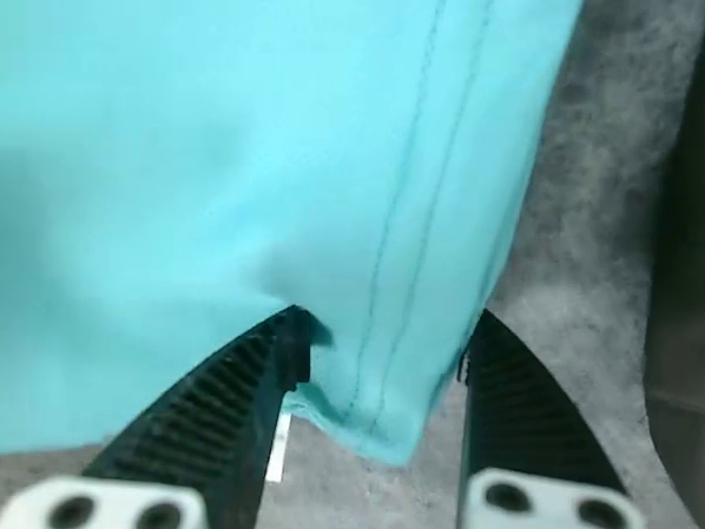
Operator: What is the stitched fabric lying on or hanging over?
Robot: It is over a mottled grey surface.
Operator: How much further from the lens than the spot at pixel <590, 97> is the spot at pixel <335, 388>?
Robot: About 3.4cm
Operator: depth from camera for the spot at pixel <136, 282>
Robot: About 13.4cm
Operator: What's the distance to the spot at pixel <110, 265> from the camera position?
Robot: About 13.2cm
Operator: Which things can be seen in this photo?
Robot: A turquoise cloth with stitched seams, two black ridged gripper fingers with white mounts, a mottled grey surface, a small white strip and a dark object at the right edge are in view.
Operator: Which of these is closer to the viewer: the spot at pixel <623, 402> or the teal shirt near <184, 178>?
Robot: The teal shirt near <184, 178>
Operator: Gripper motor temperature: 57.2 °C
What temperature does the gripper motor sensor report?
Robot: The gripper motor temperature is 57.2 °C.
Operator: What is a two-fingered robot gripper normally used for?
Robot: Grasping and holding objects
